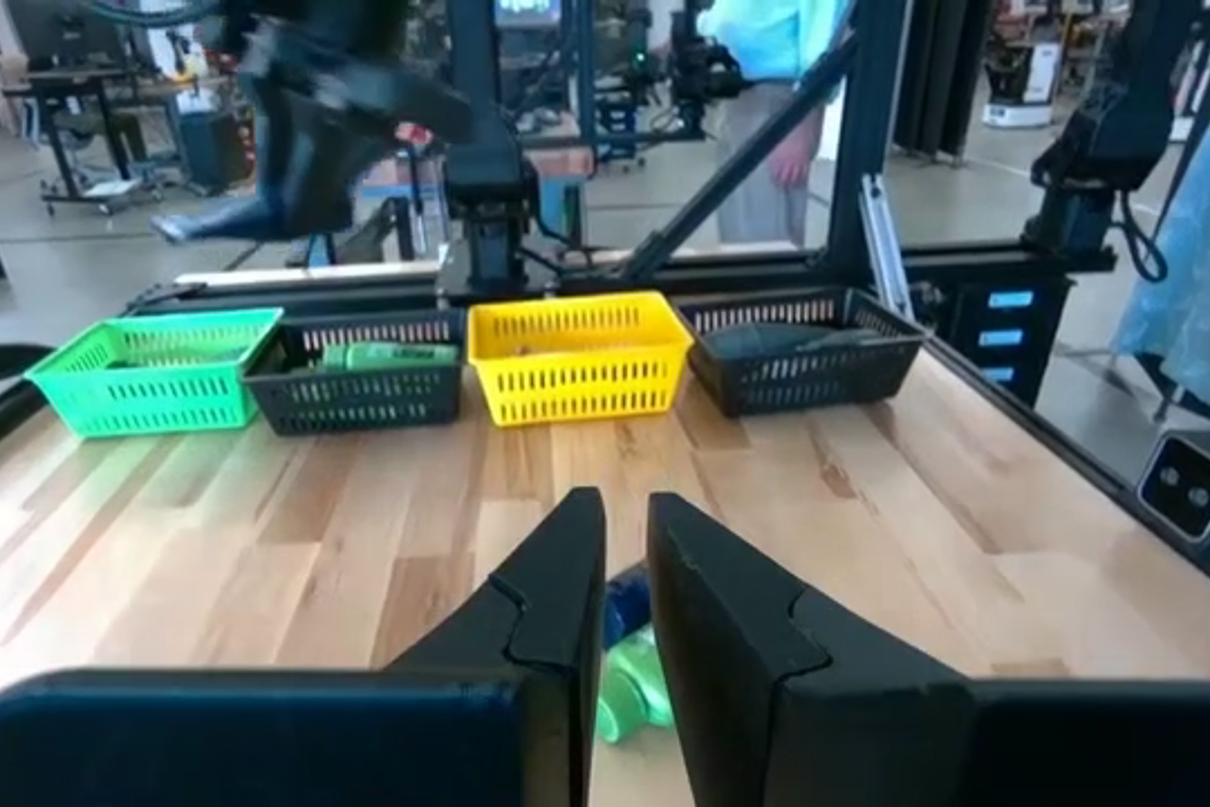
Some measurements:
Question: Imagine arms parked at each side of the frame. Which arm, right or left, would need to stretch more to reach the green bin at x=144, y=377?
Answer: Right

Question: If the camera pans steadily, which direction, right or left, makes the green bin at x=144, y=377 drop out of view soonest?
Answer: Right

